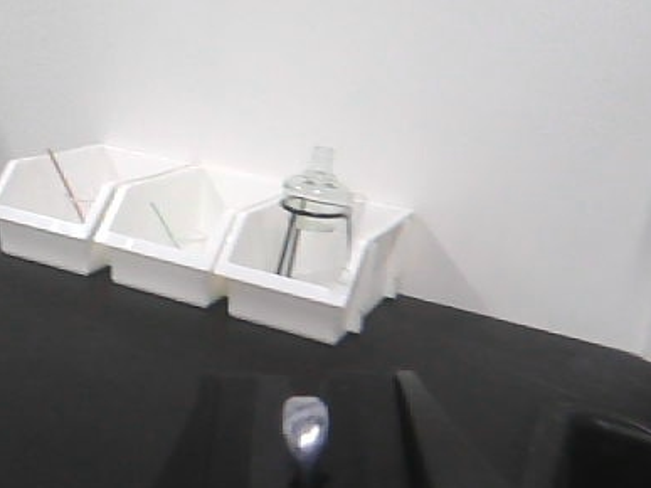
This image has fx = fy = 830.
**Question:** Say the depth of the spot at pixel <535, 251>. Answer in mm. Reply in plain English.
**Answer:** The spot at pixel <535, 251> is at a depth of 1003 mm.

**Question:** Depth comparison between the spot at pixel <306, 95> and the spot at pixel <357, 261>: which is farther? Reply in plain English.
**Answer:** Of the spot at pixel <306, 95> and the spot at pixel <357, 261>, the one farther from the camera is the spot at pixel <306, 95>.

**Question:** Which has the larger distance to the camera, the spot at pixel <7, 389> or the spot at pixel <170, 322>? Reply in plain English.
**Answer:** In terms of distance to the camera, between the spot at pixel <7, 389> and the spot at pixel <170, 322> the larger belongs to the spot at pixel <170, 322>.

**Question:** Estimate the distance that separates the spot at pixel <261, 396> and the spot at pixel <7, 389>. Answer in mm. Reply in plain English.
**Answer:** The straight-line distance between the spot at pixel <261, 396> and the spot at pixel <7, 389> is 670 mm.

